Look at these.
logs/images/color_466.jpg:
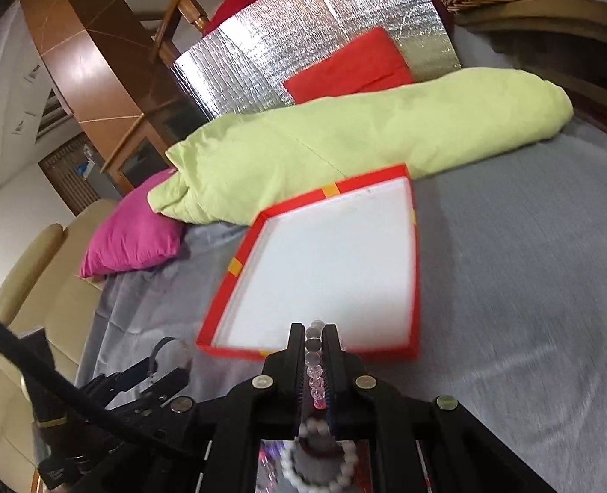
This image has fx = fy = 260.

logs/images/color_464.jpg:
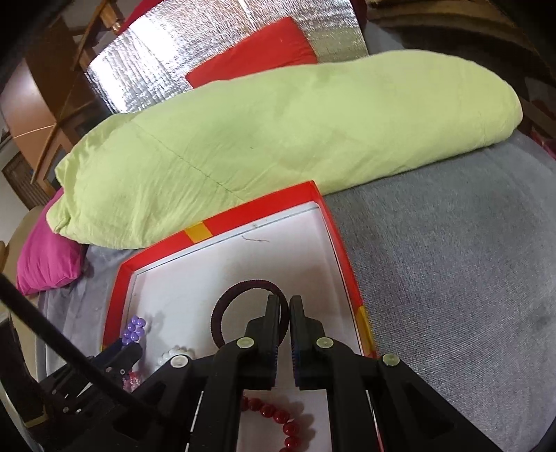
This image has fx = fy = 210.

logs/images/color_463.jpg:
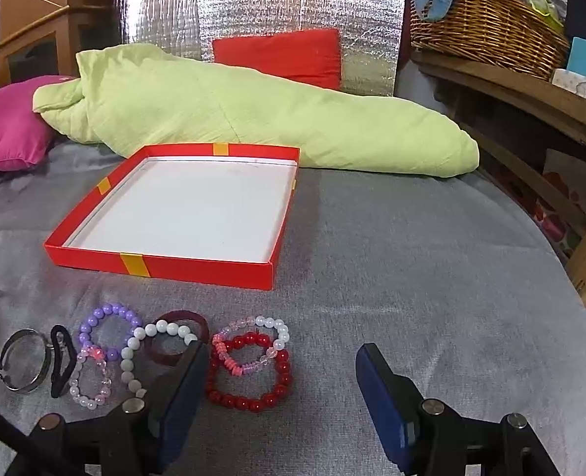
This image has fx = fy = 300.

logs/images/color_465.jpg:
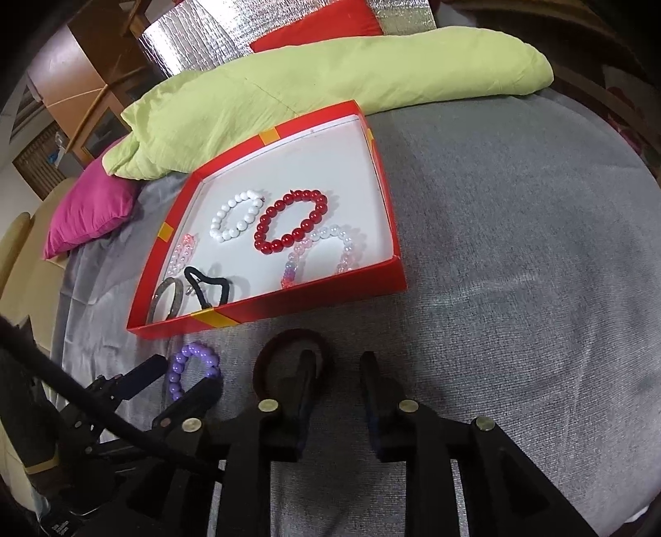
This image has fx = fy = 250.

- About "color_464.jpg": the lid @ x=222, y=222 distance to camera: 20.1 centimetres
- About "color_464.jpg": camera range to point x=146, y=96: 54.7 centimetres
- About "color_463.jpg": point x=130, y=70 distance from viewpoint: 45.0 centimetres
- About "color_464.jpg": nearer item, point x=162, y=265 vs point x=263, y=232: Point x=263, y=232
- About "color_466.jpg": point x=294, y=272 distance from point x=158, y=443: 29.1 centimetres
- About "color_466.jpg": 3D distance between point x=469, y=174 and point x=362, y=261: 20.2 centimetres
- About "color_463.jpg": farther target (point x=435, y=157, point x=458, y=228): Point x=435, y=157
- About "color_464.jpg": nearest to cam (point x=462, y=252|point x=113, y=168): Point x=462, y=252
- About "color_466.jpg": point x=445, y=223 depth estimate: 26.4 centimetres
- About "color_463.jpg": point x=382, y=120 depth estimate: 45.3 centimetres
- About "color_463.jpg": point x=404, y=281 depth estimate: 27.9 centimetres
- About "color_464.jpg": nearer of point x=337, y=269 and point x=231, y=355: Point x=231, y=355
